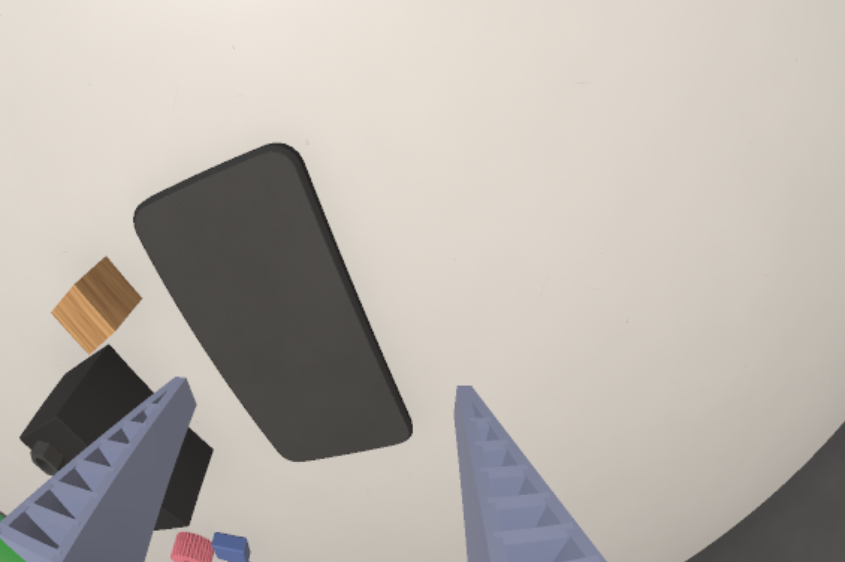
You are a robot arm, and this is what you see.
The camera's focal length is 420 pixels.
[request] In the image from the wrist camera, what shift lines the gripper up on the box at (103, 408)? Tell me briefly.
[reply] Just 11 centimetres left and 4 centimetres down.
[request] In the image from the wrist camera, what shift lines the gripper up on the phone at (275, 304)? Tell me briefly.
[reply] Just 2 centimetres left and 1 centimetre up.
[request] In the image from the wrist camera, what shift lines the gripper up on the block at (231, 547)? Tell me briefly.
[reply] Just 10 centimetres left and 21 centimetres down.
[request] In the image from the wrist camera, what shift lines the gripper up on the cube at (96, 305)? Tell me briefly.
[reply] Just 9 centimetres left and 1 centimetre up.
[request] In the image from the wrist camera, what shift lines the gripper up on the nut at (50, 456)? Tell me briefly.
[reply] Just 13 centimetres left and 5 centimetres down.
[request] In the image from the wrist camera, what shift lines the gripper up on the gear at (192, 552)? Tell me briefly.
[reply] Just 14 centimetres left and 22 centimetres down.
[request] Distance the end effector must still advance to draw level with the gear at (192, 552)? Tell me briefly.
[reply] 3 centimetres from the fingertips.
